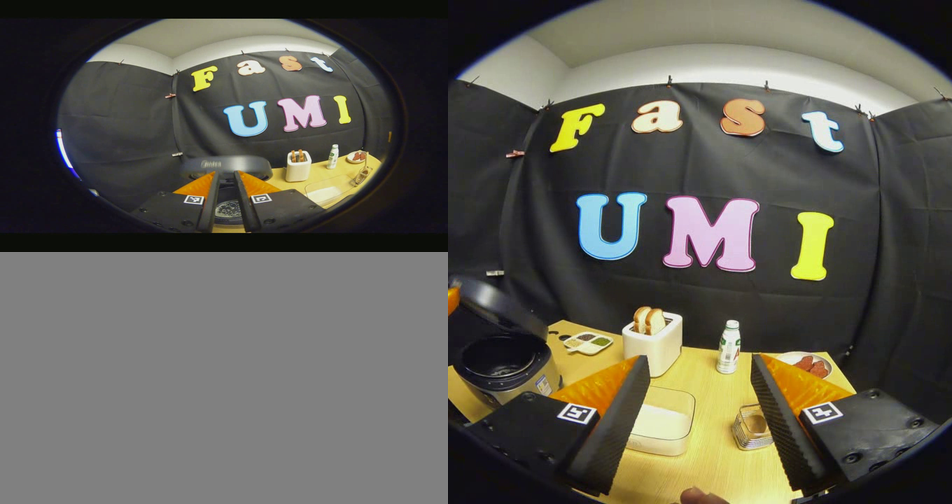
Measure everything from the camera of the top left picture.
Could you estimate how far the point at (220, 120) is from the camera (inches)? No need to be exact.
35 inches
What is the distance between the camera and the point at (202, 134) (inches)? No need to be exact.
37 inches
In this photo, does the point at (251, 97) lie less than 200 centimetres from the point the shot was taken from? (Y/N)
Y
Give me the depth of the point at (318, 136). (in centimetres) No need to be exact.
62 centimetres
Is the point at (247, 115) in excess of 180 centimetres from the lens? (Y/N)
N
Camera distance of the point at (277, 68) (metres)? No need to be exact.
0.74 metres
